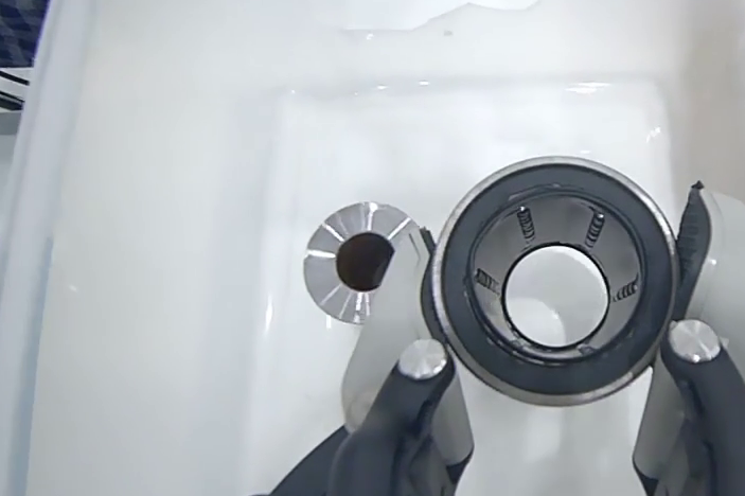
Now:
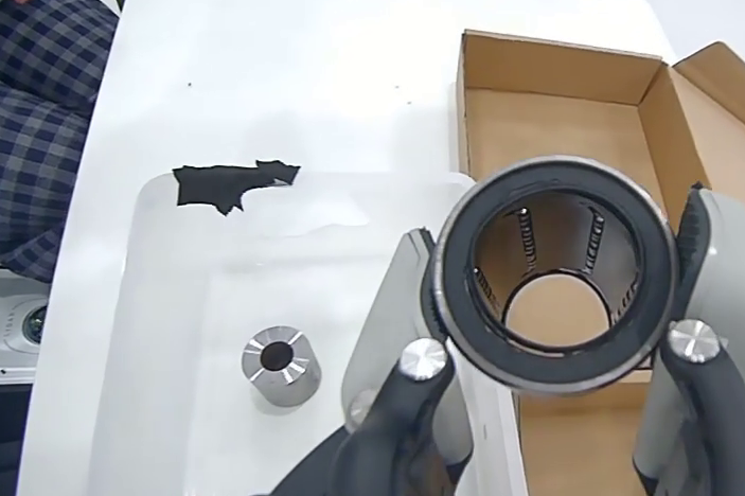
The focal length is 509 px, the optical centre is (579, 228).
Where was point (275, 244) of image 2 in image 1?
[375, 47]
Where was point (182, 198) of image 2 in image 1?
out of view
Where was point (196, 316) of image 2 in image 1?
[264, 170]
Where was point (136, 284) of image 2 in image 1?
[79, 114]
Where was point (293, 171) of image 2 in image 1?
out of view
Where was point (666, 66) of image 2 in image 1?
out of view
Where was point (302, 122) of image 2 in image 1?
out of view
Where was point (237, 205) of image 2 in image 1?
out of view
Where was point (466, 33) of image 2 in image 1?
out of view
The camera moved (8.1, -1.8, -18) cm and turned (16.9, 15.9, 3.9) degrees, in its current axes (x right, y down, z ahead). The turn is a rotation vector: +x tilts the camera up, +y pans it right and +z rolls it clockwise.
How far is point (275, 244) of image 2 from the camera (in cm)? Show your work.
In image 1: (375, 47)
Lens distortion: small
Without the rotation = (375, 47) rotated by (-16.9, -15.9, -3.9) degrees = (195, 209)
Disparity in x = 195 - 275 = -80 px
Pixels from centre = 195 - 579 = -384 px
Depth = (focal length * move right - pixels from centre * move ahead) / disparity = (509 * 8.1 - (-384) * (-18)) / (-80) = (4122.9 - 6912) / (-80) = -2789.1 / (-80) = 34.9 cm
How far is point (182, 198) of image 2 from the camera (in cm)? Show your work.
In image 1: out of view, so can't triangulate
Estimated depth ~ 29.9 cm
